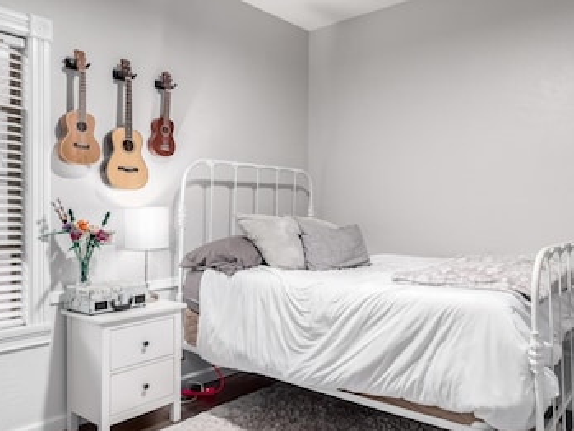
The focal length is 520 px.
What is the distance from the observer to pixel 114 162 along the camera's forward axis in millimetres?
2851

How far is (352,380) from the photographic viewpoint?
2.22m

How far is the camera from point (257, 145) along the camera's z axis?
12.6 ft

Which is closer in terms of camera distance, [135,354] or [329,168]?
[135,354]

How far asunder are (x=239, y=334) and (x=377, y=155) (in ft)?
5.99

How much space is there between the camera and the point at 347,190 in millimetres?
4048

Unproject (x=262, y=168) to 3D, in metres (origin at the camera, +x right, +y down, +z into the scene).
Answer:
(-0.18, -0.34, 3.85)

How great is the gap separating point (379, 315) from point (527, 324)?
1.86ft

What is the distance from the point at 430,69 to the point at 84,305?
2661mm

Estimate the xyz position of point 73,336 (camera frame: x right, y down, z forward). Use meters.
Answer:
(-1.08, 0.61, 2.63)

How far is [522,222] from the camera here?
10.4 feet

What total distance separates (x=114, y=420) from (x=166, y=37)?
2.19 m

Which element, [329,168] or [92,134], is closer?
[92,134]

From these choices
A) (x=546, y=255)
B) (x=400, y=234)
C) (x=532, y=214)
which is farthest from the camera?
(x=400, y=234)

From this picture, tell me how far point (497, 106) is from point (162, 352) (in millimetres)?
2493

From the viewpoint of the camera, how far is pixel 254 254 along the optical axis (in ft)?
9.71

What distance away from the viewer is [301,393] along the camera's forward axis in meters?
3.10

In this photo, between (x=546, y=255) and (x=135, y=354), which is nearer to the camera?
(x=546, y=255)

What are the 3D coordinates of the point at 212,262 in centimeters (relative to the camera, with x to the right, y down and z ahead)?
(-41, 26, 291)

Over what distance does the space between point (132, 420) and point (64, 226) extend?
1.09 meters

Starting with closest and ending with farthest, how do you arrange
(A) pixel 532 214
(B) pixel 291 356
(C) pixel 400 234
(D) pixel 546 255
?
1. (D) pixel 546 255
2. (B) pixel 291 356
3. (A) pixel 532 214
4. (C) pixel 400 234

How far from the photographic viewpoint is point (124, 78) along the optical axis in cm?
289

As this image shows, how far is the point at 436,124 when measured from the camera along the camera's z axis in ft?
11.7
